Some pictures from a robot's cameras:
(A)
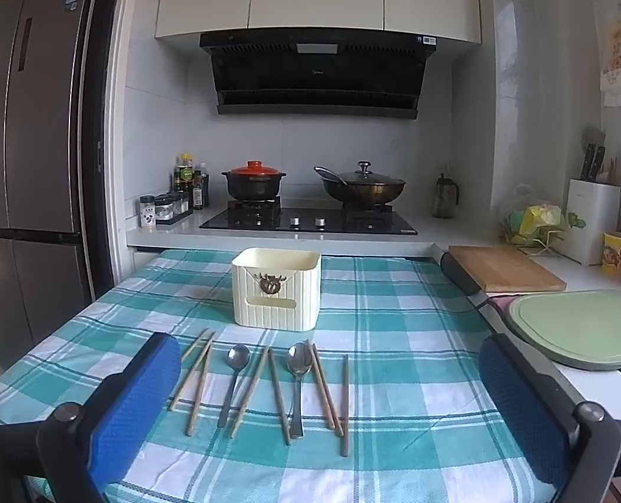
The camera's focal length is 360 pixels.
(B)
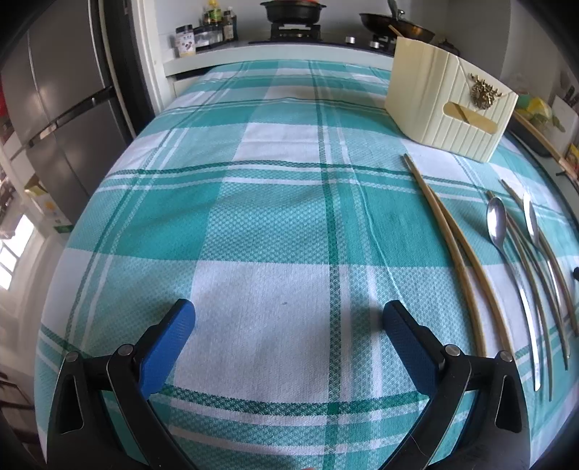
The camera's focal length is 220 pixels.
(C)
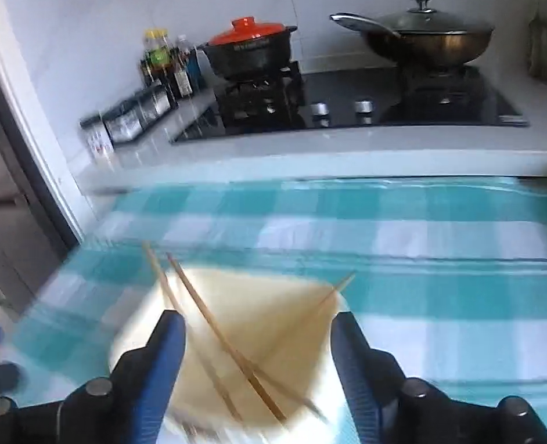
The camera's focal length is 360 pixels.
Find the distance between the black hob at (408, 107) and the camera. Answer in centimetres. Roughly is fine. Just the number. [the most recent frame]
67
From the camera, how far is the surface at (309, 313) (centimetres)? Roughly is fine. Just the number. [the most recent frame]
27
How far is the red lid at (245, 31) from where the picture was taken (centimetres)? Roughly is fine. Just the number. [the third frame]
75
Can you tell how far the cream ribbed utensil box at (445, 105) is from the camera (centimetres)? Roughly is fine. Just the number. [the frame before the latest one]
17
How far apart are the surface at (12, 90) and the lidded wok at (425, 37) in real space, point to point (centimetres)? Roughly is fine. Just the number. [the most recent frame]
86
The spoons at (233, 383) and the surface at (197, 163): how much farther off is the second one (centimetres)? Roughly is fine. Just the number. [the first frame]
113
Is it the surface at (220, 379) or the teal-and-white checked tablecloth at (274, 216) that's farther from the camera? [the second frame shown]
teal-and-white checked tablecloth at (274, 216)
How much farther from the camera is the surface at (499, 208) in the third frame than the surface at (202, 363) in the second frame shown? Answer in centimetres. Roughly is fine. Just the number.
37
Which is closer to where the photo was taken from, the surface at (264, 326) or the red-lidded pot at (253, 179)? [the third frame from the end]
surface at (264, 326)
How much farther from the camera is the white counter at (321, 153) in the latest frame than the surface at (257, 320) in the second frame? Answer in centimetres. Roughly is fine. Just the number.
49
